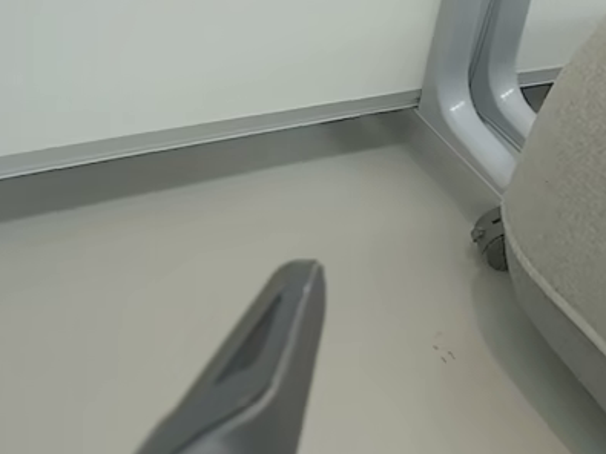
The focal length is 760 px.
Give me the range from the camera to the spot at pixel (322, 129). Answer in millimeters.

805 millimeters

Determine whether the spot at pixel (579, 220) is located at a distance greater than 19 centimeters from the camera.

yes

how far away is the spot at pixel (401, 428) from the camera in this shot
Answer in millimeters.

544 millimeters

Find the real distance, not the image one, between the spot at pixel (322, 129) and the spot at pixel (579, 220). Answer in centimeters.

38.7 centimeters

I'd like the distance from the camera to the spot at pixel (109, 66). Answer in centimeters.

58.6 centimeters

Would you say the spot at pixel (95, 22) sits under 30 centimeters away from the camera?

no

